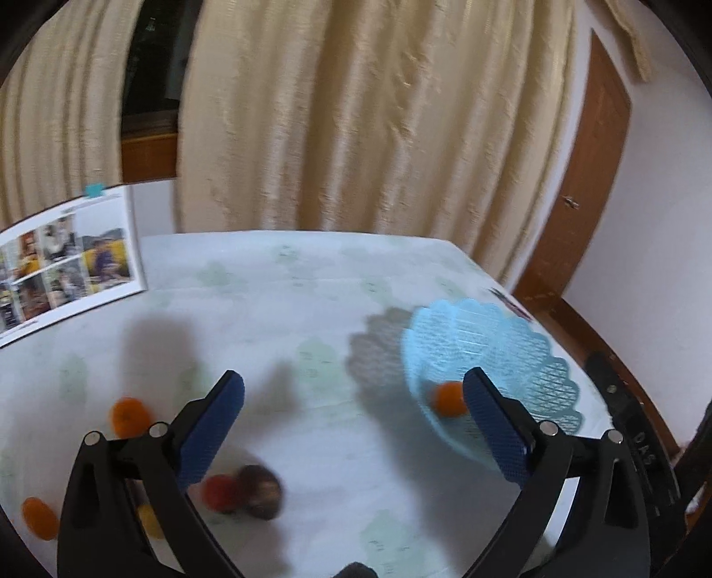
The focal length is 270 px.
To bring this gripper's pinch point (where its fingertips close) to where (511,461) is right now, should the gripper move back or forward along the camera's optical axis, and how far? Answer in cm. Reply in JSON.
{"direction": "back", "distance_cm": 7.0}

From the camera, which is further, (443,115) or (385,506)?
(443,115)

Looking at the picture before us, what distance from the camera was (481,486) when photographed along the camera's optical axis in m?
0.177

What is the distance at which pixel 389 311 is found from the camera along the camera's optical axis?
0.356 metres

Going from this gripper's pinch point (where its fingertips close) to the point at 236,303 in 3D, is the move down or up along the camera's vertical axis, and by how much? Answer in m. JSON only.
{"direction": "up", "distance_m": 0.023}

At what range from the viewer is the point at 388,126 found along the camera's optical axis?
0.570 m

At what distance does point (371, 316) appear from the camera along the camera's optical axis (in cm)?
34.1

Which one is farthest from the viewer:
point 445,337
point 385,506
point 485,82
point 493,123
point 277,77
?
point 493,123

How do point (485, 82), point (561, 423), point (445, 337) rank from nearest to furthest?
point (561, 423)
point (445, 337)
point (485, 82)

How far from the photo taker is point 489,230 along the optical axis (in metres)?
0.884

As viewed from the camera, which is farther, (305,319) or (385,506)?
(305,319)

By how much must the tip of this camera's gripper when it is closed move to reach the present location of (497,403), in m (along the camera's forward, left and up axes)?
(-0.053, -0.049, -0.002)

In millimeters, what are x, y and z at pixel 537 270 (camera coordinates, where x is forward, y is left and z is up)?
(1490, -1202, 152)

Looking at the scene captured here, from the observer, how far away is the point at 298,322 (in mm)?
306

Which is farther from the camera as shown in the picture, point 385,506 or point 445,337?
point 445,337

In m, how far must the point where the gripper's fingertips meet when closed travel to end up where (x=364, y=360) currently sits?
0.154

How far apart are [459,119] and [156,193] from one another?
0.844m

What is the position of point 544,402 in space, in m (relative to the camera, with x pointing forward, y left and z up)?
(0.236, -0.217, -0.123)

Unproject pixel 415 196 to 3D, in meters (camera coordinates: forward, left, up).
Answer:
(0.795, -0.193, 0.299)

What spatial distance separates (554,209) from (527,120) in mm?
769

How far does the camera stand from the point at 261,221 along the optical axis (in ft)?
1.860

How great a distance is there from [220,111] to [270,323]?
0.494 metres

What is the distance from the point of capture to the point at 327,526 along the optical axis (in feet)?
0.461

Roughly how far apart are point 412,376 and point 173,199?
0.685 meters

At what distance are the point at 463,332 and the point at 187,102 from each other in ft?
2.003

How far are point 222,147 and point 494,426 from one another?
65.6 cm

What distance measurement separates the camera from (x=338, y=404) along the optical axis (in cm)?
23.2
